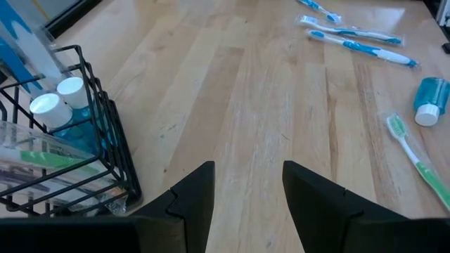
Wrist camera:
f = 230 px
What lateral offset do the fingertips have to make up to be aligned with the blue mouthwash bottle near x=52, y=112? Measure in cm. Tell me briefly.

15.1 centimetres left.

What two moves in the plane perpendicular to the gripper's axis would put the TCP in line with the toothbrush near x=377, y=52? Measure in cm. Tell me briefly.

The gripper should go 25.0 centimetres right and 4.7 centimetres up.

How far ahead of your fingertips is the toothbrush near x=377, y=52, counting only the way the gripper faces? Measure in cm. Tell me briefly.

Roughly 31.8 centimetres ahead of the tips.

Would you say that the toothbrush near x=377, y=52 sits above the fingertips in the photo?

Yes.

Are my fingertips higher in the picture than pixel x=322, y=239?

Yes.

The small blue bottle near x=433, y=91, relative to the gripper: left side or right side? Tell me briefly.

For the small blue bottle near x=433, y=91, it's right.

